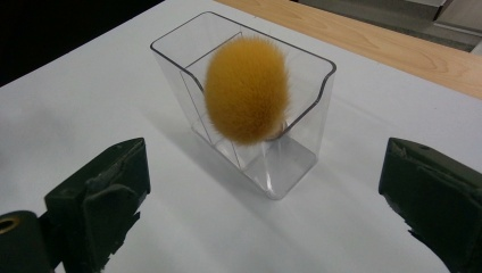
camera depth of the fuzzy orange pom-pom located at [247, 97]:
7.1 centimetres
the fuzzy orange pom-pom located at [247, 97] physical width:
2.5 centimetres
